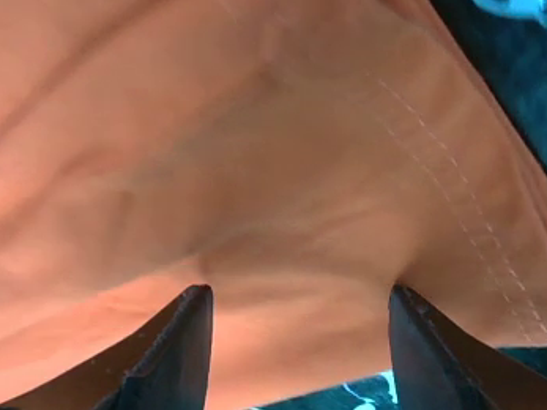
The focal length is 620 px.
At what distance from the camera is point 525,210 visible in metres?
0.12

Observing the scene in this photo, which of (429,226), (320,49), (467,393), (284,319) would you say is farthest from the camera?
(284,319)

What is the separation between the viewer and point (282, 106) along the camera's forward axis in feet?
0.39

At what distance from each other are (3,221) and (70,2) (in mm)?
64

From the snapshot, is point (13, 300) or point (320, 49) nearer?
point (320, 49)

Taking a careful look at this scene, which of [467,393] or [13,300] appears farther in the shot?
[13,300]

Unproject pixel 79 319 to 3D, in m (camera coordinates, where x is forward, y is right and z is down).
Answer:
(0.172, -0.053, 0.032)

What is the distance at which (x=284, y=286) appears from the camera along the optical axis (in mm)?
153

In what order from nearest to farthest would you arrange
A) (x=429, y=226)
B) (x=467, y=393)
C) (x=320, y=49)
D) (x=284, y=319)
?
(x=467, y=393), (x=320, y=49), (x=429, y=226), (x=284, y=319)

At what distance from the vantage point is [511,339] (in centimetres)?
14.7

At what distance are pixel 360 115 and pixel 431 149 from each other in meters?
0.01

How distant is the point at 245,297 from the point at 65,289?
4.7 cm

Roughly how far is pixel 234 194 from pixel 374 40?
0.158 feet

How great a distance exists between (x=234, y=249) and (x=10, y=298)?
68mm

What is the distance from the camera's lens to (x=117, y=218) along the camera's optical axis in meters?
0.14

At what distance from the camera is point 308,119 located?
119 millimetres

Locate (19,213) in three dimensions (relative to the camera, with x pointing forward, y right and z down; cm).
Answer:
(14.9, -6.0, 0.2)

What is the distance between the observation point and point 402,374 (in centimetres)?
13.1

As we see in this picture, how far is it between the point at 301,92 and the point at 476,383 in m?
0.06

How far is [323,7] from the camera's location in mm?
102

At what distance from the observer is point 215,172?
132mm

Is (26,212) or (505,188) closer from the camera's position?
(505,188)

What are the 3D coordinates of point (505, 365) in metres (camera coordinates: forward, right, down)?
(0.092, 0.036, 0.025)
